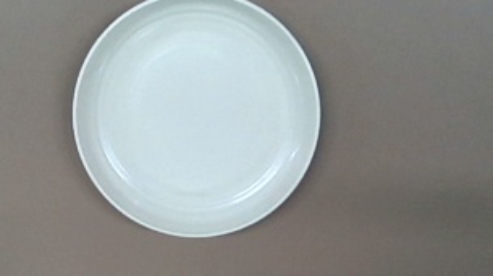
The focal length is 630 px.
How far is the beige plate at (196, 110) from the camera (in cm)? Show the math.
Actual size ≈ 19.9 cm
Edge pixels: (71, 114), (320, 114)
Size in the image = 320 - 71 = 249 px
Depth = focal length × actual size / size in the image = 630 × 19.9 / 249 = 50.3 cm
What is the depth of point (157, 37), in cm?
50.0
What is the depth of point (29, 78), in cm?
51.7
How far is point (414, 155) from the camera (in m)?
0.522
